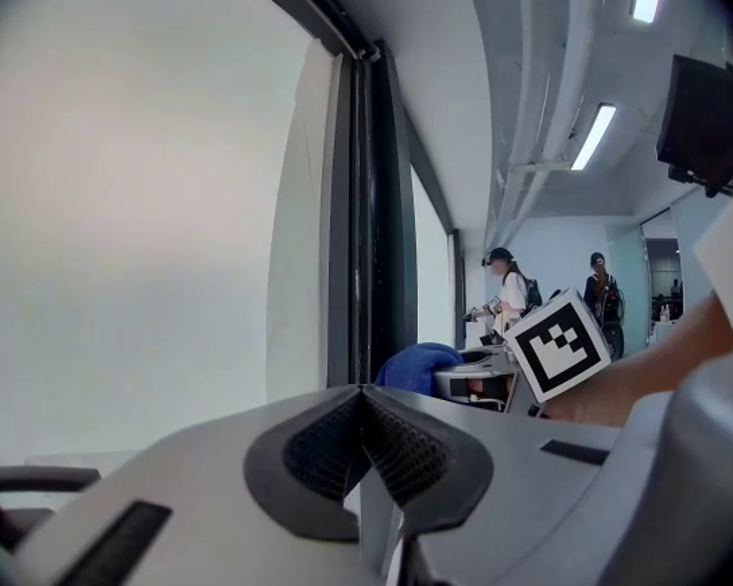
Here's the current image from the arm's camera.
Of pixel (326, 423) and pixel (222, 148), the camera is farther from pixel (222, 148).
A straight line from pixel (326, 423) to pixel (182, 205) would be 208 mm long.
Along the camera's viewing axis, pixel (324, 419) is 74 mm out.
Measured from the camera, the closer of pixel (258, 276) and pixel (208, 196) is pixel (208, 196).
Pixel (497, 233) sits 2493 mm from the camera.
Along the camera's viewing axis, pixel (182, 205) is 135 mm out.
